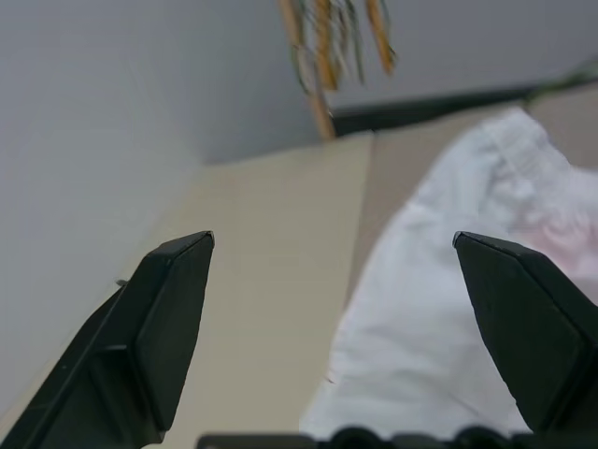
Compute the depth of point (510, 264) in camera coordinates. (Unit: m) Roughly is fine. 0.08m
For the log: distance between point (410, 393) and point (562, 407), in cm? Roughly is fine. 25cm
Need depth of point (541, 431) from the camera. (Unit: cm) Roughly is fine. 6cm
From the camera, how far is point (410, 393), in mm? 292mm
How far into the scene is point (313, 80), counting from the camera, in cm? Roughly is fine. 57cm
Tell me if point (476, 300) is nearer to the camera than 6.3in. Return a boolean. true
